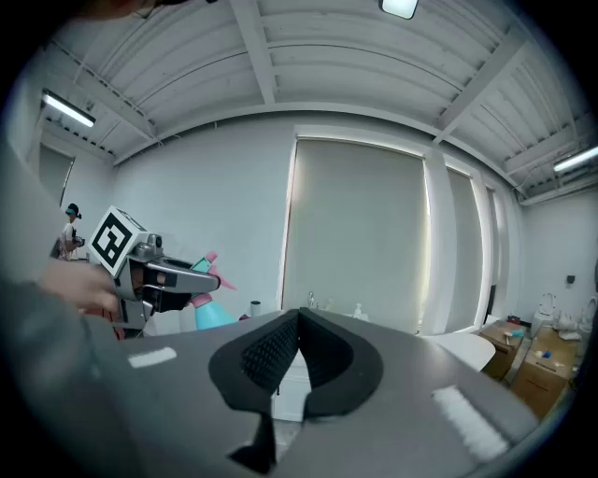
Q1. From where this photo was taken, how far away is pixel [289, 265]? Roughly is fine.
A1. Depth: 123cm.

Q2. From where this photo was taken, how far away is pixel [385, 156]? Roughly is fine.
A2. Depth: 128cm.

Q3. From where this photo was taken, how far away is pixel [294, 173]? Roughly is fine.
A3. Depth: 131cm.

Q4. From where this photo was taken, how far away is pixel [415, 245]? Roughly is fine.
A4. Depth: 119cm.

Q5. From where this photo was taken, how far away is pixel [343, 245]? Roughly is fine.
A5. Depth: 123cm.

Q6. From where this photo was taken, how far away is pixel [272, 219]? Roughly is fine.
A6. Depth: 114cm.

